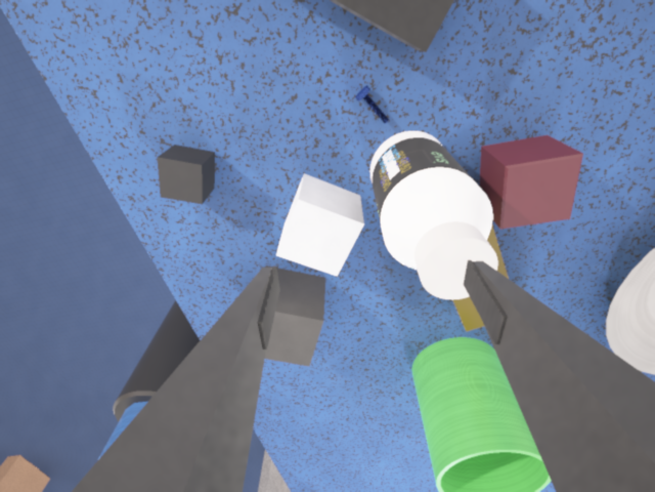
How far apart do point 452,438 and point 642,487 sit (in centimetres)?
23.2

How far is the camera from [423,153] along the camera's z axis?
0.599 feet

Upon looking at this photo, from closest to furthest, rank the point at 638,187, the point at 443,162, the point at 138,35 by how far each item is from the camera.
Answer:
the point at 443,162 < the point at 138,35 < the point at 638,187

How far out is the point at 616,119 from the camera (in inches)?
8.44

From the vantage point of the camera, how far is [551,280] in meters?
0.28

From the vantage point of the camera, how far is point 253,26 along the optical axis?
0.634 feet

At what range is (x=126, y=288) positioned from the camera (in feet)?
4.17

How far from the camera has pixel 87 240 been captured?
116.5cm

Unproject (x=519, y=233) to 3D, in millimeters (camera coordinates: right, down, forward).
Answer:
(142, -9, 258)

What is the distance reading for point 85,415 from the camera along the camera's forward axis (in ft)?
5.61

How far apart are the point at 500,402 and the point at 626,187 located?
17.6 centimetres

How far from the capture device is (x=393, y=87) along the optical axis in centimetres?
20.8

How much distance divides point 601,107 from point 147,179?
295 millimetres

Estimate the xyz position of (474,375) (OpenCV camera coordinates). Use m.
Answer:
(0.119, 0.105, 0.282)

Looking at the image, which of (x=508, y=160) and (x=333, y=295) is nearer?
(x=508, y=160)

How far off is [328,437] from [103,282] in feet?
3.86

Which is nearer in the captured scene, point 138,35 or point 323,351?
point 138,35

